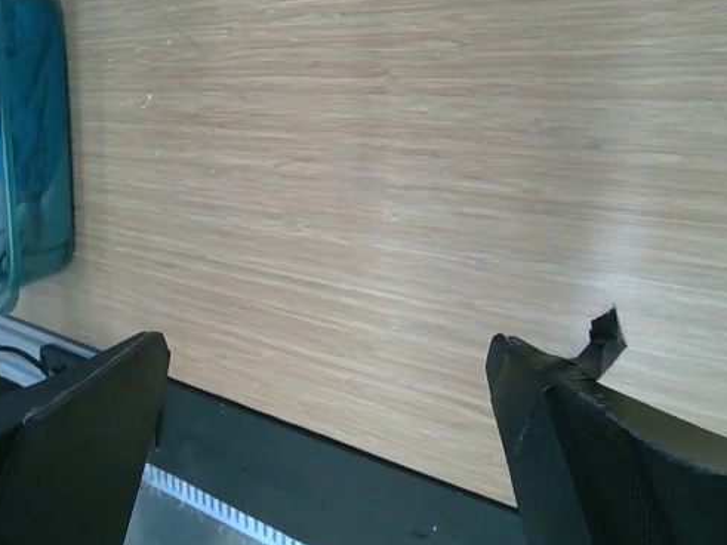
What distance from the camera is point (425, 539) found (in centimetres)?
44.3

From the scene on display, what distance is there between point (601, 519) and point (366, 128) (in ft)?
1.140

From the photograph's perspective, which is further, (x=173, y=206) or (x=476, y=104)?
(x=173, y=206)

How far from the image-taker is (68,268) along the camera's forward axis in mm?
618

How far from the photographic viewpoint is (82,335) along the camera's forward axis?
24.81 inches

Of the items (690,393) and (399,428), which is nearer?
(690,393)

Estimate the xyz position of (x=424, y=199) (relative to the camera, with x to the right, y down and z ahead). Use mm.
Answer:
(41, -50, 395)

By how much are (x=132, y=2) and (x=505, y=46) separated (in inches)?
13.41

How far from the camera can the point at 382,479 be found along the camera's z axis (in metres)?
0.454

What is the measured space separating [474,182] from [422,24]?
0.107 m

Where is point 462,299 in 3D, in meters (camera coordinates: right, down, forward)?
(0.066, 0.018, 0.395)

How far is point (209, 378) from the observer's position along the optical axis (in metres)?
0.537

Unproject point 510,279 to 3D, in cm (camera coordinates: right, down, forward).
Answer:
(9.3, 0.4, 37.6)

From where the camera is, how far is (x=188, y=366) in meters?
0.548

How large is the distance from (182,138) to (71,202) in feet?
0.592

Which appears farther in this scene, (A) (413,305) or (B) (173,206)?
(B) (173,206)

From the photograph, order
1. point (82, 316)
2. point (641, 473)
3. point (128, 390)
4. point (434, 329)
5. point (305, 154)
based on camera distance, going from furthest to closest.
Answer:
point (82, 316), point (305, 154), point (434, 329), point (128, 390), point (641, 473)

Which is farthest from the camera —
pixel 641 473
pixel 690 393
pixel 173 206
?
pixel 173 206

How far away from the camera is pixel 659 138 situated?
320 millimetres

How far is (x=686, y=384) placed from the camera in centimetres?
33.6

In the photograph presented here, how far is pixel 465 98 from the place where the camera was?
368 mm

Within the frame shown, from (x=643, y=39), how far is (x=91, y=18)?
47.3 cm

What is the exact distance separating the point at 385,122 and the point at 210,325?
0.249 metres
